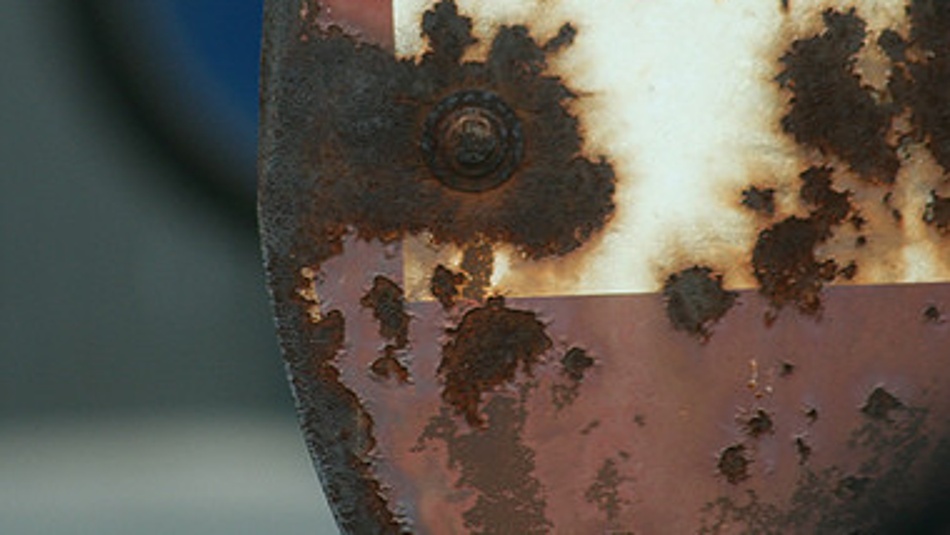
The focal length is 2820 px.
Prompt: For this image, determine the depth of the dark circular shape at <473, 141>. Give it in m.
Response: Around 0.673 m.

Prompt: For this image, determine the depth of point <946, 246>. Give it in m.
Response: Around 0.677 m.

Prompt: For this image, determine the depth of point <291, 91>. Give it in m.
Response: Around 0.681 m.

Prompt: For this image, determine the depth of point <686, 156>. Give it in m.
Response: Around 0.679 m.

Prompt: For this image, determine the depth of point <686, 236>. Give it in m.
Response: Around 0.681 m.

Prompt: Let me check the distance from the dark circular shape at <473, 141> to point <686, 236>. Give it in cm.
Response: Around 5.7 cm.

